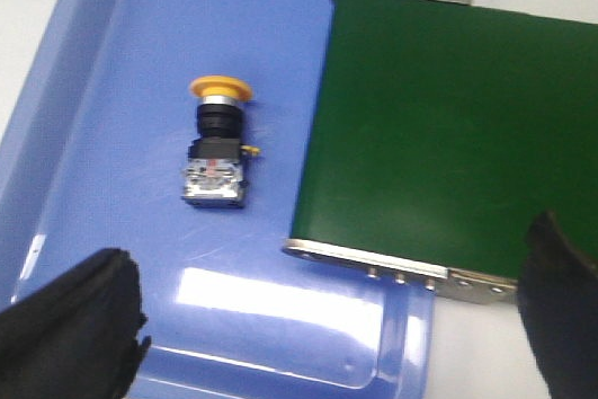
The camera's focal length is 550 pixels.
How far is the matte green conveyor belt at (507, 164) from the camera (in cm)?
30.6
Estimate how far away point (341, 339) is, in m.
0.313
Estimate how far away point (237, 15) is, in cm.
39.6
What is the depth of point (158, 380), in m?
0.283
